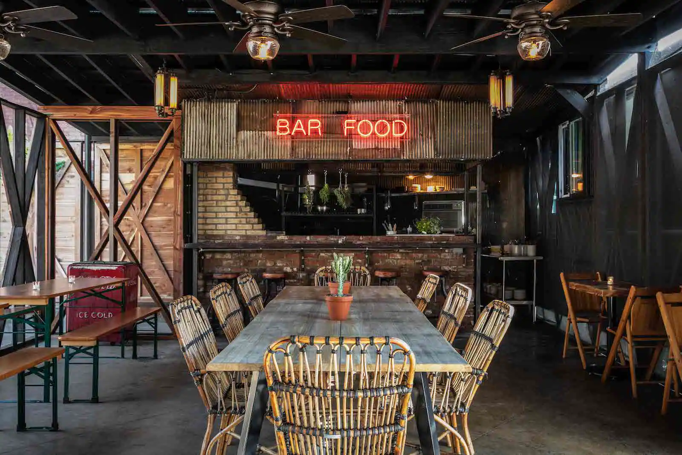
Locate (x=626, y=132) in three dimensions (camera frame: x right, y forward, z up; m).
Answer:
(3.13, 5.43, 1.04)

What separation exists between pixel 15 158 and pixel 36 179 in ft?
1.57

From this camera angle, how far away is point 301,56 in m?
5.97

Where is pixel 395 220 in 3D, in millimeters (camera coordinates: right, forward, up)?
(1200, 10844, 149)

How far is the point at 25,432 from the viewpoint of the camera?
11.5ft

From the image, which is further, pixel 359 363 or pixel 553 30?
pixel 553 30

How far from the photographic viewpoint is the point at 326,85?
255 inches

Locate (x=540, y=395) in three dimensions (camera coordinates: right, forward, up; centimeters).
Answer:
(175, 436, -148)

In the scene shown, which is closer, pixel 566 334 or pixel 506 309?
pixel 506 309

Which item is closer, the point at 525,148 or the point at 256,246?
the point at 256,246

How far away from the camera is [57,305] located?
8734mm

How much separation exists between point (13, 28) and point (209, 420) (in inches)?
123

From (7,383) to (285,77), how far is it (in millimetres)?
4344

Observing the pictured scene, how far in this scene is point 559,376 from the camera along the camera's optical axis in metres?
4.95

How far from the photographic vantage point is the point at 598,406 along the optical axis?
13.5 ft

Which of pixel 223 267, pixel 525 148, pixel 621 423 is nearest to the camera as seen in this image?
pixel 621 423

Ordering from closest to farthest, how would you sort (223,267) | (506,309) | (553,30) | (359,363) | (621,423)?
(359,363) → (506,309) → (621,423) → (553,30) → (223,267)

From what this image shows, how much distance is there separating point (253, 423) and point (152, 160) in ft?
17.3

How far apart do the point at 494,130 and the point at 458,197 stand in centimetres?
242

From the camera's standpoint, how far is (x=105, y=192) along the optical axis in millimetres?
9695

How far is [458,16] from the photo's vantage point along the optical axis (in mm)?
3643

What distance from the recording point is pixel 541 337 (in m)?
6.73

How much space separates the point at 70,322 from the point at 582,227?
670cm
